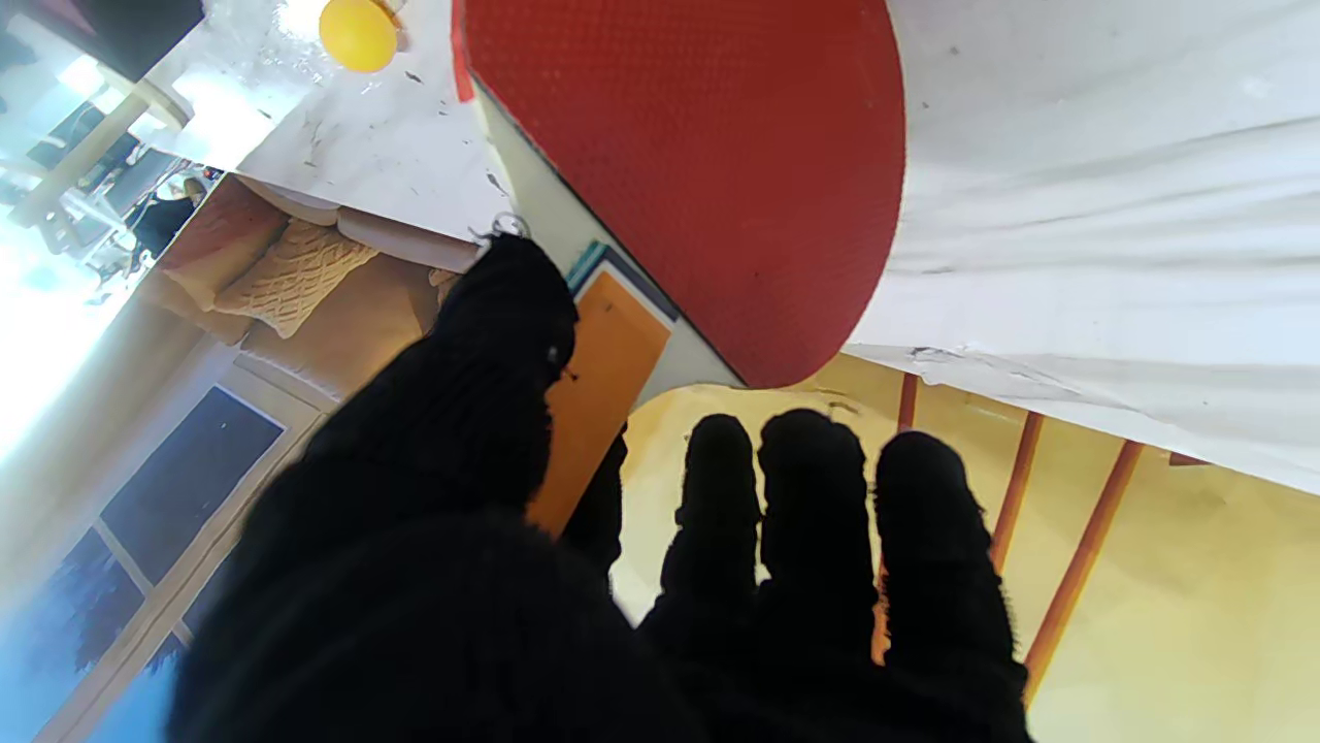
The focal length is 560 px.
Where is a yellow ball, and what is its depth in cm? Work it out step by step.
Pixel: (359, 37)
Edges: (321, 36), (396, 36)
Size in the image = 396 - 321 = 75 px
Actual size ~ 4.2 cm
Distance from the camera = focal length * actual size / size in the image = 560 * 4.2 / 75 = 31.4 cm
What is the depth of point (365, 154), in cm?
51.2
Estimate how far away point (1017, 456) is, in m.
0.422
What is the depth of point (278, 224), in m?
0.930
